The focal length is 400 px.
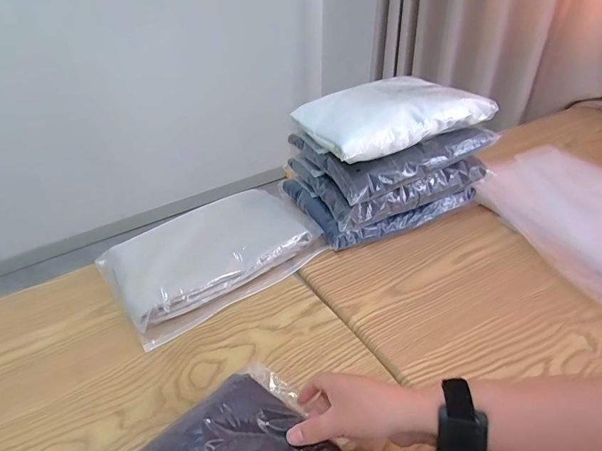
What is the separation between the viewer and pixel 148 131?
83.46 inches

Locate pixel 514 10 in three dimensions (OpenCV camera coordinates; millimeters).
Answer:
(658, -664, 1247)

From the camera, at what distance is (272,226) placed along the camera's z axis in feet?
2.20

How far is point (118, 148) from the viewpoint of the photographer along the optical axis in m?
2.08

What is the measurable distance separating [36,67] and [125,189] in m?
0.68

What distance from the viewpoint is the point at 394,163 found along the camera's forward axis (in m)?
0.62

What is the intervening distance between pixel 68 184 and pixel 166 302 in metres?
1.83

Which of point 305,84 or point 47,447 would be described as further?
point 305,84

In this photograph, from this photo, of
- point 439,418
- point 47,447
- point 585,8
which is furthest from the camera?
point 585,8

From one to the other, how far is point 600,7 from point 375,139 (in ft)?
3.28

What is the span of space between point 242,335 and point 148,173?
6.130 ft

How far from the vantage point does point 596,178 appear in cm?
83.1

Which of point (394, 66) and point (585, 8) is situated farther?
point (394, 66)

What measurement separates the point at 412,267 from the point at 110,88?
6.292 ft

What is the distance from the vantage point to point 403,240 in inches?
27.27

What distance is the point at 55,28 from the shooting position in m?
1.76

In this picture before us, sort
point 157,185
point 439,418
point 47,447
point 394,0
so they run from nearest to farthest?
point 439,418
point 47,447
point 394,0
point 157,185

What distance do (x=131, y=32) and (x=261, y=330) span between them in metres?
1.89

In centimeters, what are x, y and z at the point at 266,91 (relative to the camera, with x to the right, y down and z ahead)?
(-19.1, -74.1, 220.8)

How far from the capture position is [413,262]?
650mm

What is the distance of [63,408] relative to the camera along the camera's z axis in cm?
45.4

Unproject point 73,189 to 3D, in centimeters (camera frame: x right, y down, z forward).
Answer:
(-118.5, -18.8, 205.5)
